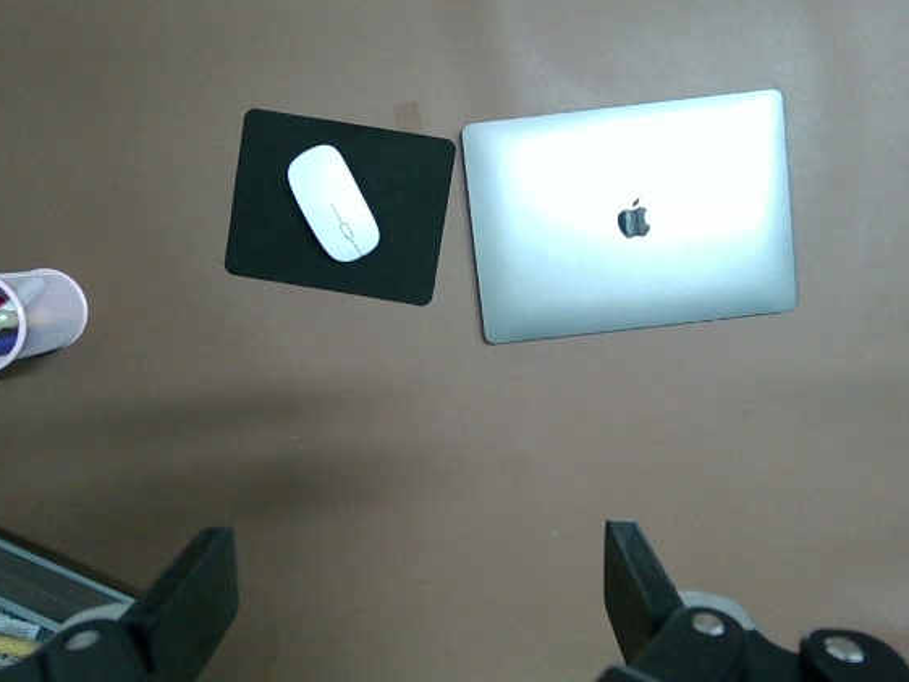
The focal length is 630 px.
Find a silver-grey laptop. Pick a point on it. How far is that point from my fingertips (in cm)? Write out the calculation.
Where the fingertips would meet: at (423, 537), depth ≈ 16.4 cm
Silver-grey laptop: at (631, 217), depth ≈ 59.5 cm
Ahead = object depth - fingertip depth = 59.5 - 16.4 = 43.1 cm
Right of the fingertips ≈ 17.1 cm
Down from the fingertips ≈ -14.2 cm
Straight-line distance = √(ahead² + right² + down²) = √(43.1² + 17.1² + (-14.2)²) = 48.5 cm
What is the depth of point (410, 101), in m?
0.597
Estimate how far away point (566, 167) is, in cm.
59.2
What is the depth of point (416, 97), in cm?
59.6
